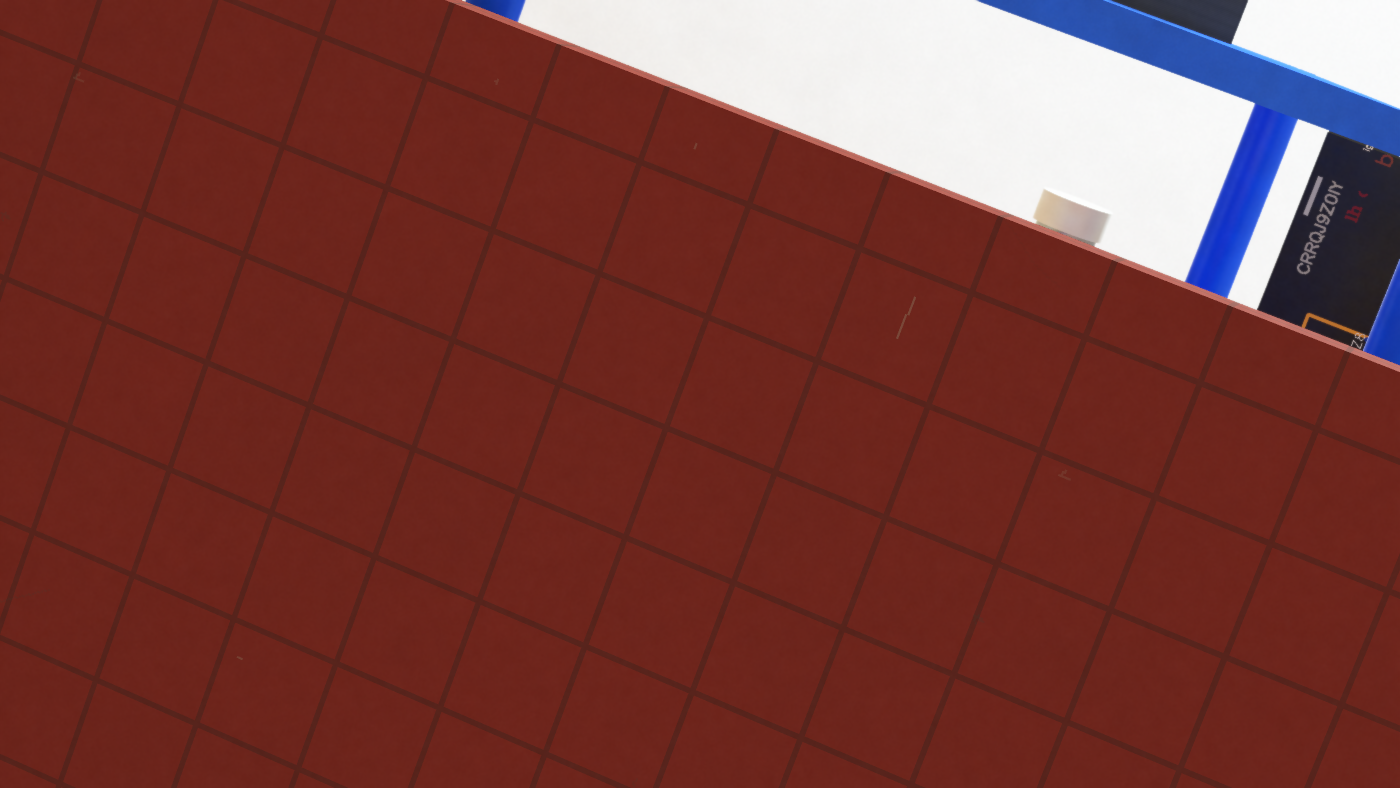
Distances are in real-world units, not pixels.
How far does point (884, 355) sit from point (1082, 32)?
182 millimetres

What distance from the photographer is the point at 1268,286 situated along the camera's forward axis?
133.2 centimetres

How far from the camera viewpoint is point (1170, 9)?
43.39 inches

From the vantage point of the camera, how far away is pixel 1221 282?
47.29 inches

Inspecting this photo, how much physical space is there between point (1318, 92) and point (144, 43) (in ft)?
1.119

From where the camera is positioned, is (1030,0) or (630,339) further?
(1030,0)

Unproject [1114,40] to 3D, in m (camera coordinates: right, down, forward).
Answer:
(0.118, -0.101, 1.006)

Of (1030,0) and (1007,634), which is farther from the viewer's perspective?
(1030,0)

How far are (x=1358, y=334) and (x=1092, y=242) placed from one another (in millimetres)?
144

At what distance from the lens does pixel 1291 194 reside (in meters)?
4.103

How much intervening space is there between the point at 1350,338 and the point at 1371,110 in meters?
0.313

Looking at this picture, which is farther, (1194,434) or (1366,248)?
(1366,248)

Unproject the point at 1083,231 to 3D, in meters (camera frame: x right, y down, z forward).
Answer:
(0.155, -0.066, 1.424)

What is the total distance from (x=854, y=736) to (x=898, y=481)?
6.4 cm

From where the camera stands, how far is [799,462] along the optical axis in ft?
2.849

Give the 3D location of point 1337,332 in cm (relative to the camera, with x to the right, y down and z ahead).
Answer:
(24.0, -2.3, 132.6)

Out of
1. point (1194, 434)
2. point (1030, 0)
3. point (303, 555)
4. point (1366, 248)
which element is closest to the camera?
point (1194, 434)

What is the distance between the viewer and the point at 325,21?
0.889 meters

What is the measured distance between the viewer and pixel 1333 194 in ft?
4.341

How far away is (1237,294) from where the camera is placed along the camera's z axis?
4.121 meters

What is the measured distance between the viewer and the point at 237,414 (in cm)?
90.2

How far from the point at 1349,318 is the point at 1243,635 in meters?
0.499

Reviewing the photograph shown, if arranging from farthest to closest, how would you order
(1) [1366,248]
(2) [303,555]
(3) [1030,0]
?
(1) [1366,248] > (3) [1030,0] > (2) [303,555]
